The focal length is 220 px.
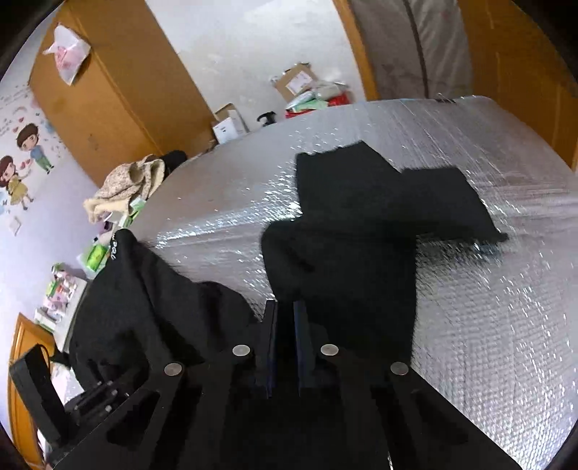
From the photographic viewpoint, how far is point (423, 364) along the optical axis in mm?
111

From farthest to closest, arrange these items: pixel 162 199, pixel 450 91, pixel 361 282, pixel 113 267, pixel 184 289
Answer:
pixel 450 91, pixel 162 199, pixel 113 267, pixel 184 289, pixel 361 282

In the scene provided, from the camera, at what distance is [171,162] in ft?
2.568

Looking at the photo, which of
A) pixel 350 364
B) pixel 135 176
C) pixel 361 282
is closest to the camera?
pixel 350 364

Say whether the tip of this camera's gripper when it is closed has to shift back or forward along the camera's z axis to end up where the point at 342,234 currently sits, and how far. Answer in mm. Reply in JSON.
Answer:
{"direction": "forward", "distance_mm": 56}

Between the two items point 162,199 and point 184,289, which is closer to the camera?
point 184,289

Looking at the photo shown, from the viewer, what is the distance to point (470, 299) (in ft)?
0.396

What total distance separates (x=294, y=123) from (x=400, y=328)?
0.437m

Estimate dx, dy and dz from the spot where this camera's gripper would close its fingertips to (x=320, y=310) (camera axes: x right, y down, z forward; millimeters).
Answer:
(22, 8, 25)

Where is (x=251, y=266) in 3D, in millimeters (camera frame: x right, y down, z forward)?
(-36, 18, 225)

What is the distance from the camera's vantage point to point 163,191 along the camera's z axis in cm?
50.1

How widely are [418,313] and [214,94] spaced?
5.045 feet

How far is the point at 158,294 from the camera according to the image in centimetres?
22.3

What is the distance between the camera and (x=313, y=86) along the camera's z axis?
0.880 metres

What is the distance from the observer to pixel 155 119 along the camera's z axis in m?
0.844

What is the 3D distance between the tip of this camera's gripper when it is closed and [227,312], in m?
0.083

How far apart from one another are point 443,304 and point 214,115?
1.573 meters

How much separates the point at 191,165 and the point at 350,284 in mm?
533

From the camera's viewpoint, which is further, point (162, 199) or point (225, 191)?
point (162, 199)

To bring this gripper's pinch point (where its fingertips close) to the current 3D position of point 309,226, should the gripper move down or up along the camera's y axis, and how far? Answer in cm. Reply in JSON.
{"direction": "up", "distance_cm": 5.6}

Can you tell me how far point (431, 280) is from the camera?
14.4 centimetres

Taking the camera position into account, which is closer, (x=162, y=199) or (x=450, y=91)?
(x=162, y=199)

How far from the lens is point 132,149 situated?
87.2 cm

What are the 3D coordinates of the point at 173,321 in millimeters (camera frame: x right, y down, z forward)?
(-113, 73, 193)

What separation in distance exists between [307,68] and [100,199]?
119.3cm

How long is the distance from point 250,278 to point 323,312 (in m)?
0.089

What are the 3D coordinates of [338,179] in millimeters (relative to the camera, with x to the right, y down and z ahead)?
(58, -79, 246)
